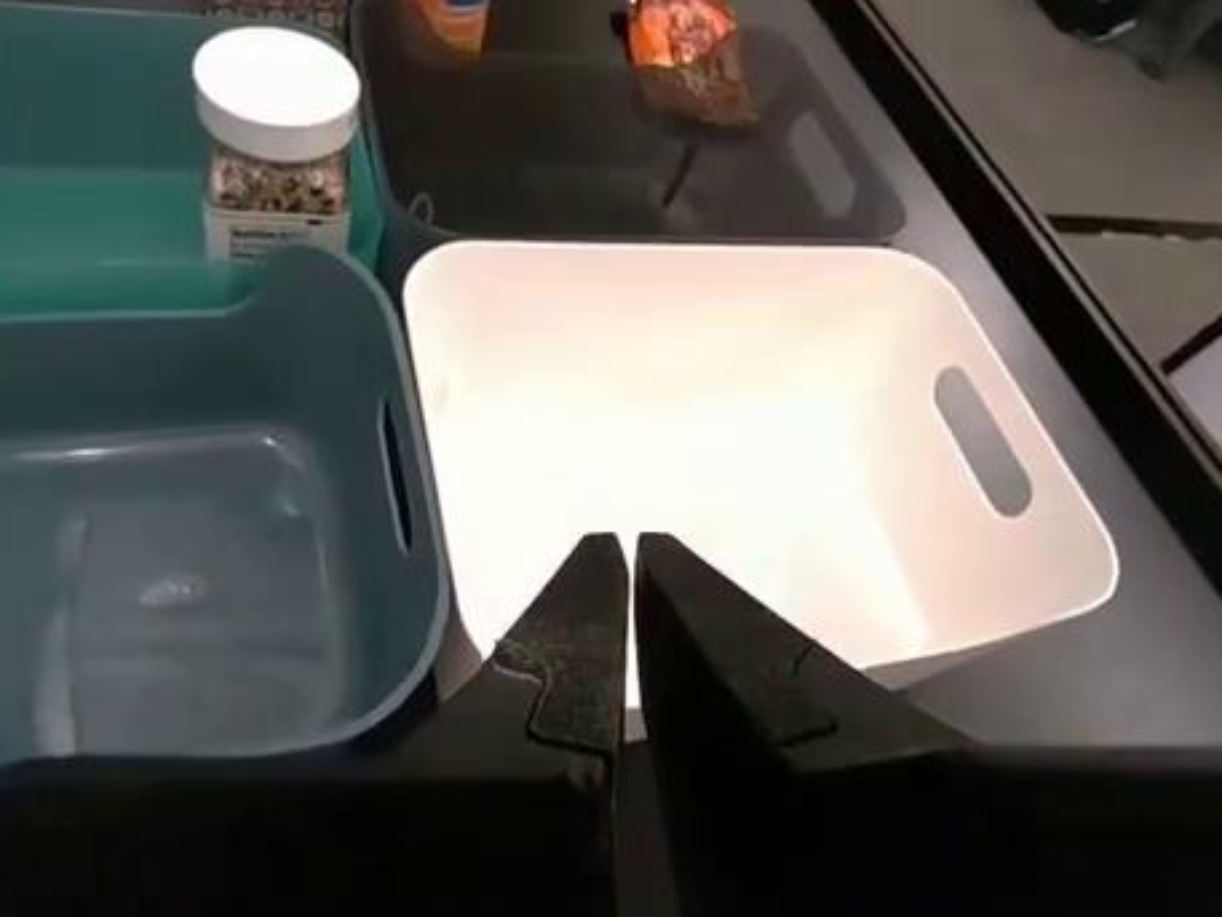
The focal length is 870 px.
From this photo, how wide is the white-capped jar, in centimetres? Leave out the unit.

3.8

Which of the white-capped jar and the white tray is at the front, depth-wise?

white-capped jar

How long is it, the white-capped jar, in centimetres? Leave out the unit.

5.9

